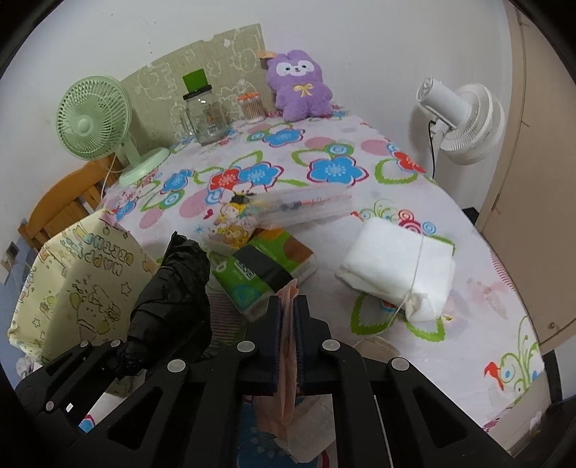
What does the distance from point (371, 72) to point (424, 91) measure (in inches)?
6.62

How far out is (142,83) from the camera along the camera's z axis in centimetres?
40.1

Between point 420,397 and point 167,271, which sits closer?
point 420,397

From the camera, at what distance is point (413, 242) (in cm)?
15.7

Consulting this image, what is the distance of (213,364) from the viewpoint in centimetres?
6.9

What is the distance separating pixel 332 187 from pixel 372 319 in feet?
0.426

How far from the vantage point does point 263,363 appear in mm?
73

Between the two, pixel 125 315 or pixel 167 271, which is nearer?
pixel 167 271

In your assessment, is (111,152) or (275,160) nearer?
(275,160)

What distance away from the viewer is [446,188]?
834mm

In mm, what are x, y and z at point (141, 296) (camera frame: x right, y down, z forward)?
(-77, 27, 98)

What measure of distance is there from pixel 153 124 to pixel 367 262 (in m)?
0.697

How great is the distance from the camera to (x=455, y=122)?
0.418 meters

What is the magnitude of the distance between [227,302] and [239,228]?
0.229 feet

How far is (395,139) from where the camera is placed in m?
0.651

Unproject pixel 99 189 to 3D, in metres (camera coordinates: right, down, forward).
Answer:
(-0.690, -0.212, 0.585)

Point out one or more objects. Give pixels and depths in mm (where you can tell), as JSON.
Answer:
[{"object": "green tissue pack", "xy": [262, 273], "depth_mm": 166}, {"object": "round table", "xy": [486, 288]}, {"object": "thin pink packet", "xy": [286, 360]}, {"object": "purple plush toy", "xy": [300, 84], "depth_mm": 403}]

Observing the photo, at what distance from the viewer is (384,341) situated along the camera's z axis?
133 mm
